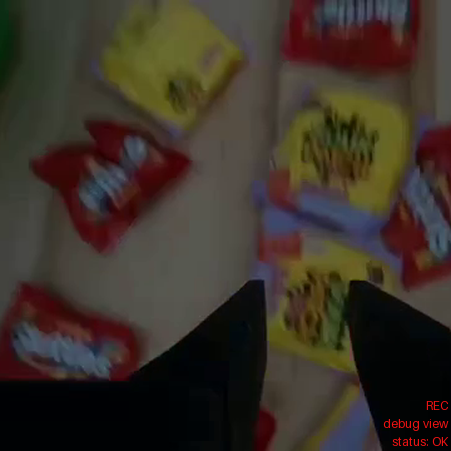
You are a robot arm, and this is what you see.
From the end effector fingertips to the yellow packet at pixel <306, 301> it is 3.9 inches.
